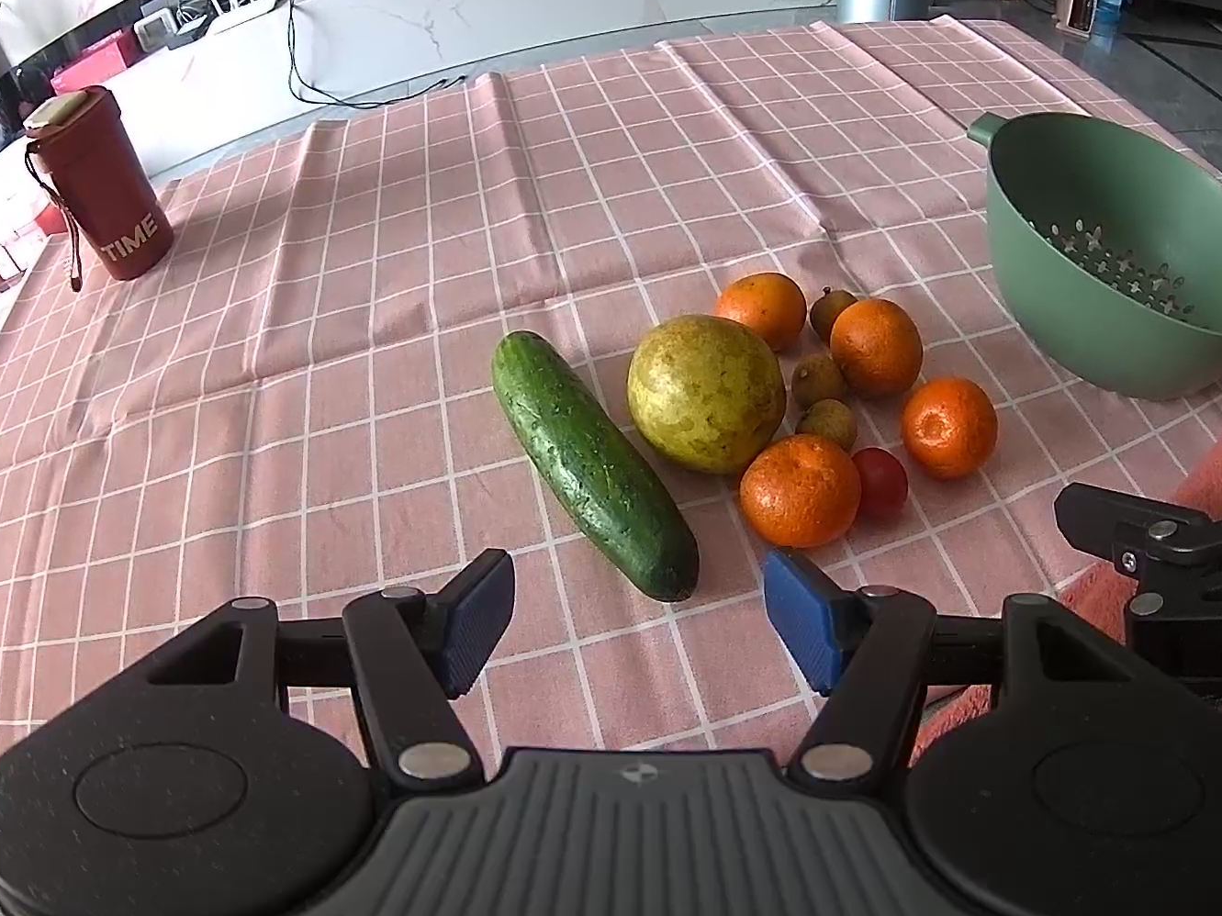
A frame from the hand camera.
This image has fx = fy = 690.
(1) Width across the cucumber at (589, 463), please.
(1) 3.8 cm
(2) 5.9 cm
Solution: (1) 3.8 cm
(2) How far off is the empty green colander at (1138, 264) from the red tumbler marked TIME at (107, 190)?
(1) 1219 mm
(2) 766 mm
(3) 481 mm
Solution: (2) 766 mm
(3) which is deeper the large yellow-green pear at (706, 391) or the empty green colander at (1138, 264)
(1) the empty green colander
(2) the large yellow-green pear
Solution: (1) the empty green colander
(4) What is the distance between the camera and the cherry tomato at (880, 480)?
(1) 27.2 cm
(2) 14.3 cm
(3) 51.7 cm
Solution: (1) 27.2 cm
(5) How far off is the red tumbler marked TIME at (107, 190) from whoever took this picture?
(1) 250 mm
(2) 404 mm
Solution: (2) 404 mm
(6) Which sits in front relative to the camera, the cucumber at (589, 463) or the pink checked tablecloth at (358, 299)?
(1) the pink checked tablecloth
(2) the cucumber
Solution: (2) the cucumber
